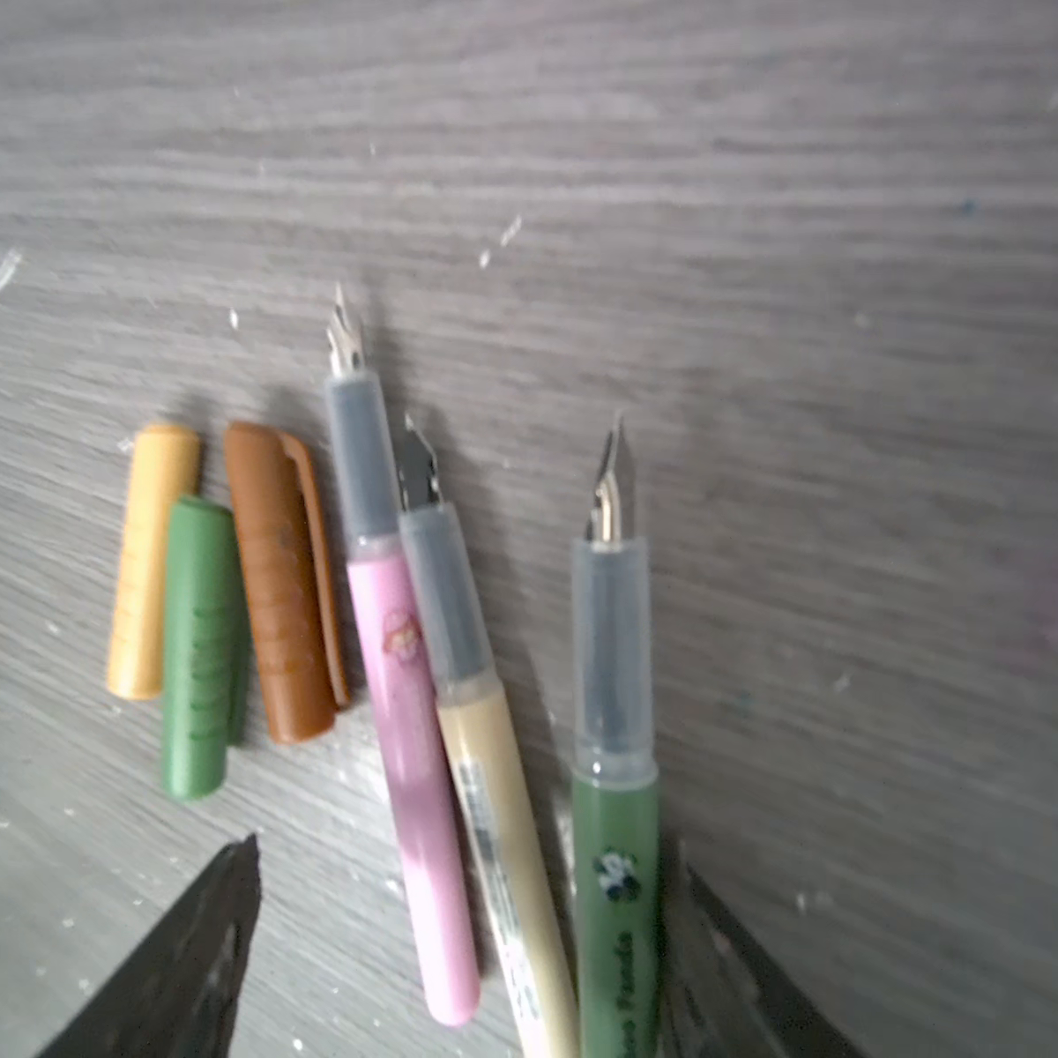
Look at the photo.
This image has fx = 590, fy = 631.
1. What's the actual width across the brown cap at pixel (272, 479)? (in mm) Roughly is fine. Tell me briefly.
Roughly 17mm.
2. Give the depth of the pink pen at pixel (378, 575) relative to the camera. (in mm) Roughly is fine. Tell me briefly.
Approximately 104mm.
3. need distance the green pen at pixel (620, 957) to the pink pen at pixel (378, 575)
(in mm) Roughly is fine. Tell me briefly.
~66mm
